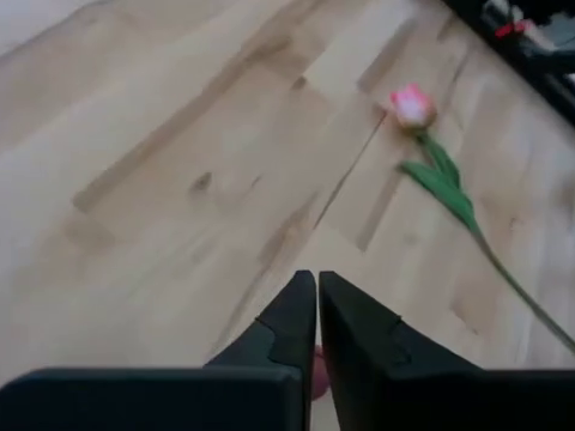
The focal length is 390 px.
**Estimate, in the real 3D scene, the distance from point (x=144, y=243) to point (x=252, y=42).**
20.9 centimeters.

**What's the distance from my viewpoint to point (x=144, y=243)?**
23.0 centimeters.

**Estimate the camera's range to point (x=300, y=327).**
7.1 centimeters.

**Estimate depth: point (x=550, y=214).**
45.0 centimeters.

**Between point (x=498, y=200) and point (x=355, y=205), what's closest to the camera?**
Point (x=355, y=205).

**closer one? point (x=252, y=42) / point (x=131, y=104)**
Point (x=131, y=104).

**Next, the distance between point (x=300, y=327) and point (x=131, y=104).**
24.1 centimeters.

